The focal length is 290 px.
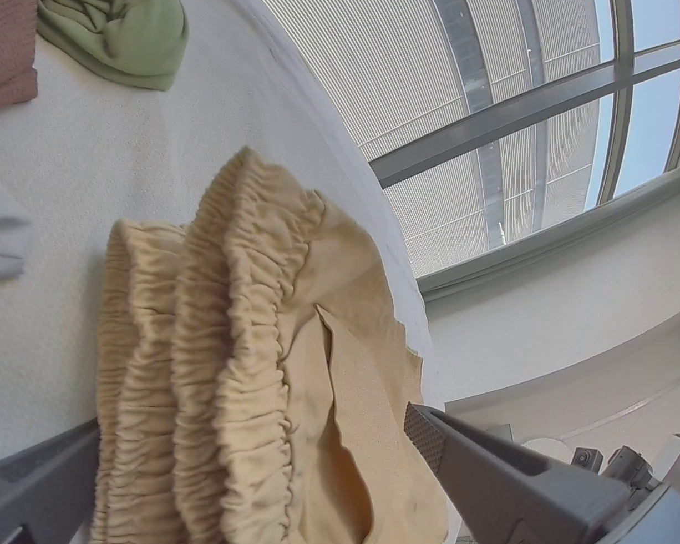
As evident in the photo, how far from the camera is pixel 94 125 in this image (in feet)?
0.25

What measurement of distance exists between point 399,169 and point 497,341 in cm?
131.5

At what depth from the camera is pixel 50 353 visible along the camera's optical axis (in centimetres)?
4.9

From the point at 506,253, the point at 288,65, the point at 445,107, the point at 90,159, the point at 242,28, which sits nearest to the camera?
the point at 90,159

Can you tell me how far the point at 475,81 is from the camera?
116.8cm

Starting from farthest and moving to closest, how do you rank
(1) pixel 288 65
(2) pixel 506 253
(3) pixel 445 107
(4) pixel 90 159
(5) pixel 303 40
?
(2) pixel 506 253 > (3) pixel 445 107 > (5) pixel 303 40 > (1) pixel 288 65 > (4) pixel 90 159

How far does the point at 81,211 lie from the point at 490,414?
2677mm

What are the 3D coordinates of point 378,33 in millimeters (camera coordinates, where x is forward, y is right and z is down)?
(951, 203, -927)

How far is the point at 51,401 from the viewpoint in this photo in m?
0.04

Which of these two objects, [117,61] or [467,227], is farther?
[467,227]

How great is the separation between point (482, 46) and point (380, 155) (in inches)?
28.55

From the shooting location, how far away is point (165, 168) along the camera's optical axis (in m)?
0.11

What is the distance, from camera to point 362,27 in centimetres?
91.6

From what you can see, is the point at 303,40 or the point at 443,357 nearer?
the point at 303,40

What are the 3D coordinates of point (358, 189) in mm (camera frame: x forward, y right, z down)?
(615, 43, -176)

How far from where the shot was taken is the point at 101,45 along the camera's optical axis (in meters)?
0.07

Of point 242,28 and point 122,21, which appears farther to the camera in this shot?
point 242,28

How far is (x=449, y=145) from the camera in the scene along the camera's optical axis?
1.35 m

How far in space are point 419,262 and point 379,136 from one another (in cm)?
98.5

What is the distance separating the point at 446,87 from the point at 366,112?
42.1cm

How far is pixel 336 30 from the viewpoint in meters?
0.91

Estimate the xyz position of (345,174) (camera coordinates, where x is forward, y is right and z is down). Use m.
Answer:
(0.530, 0.014, -0.182)

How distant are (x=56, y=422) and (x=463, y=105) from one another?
173.4 cm
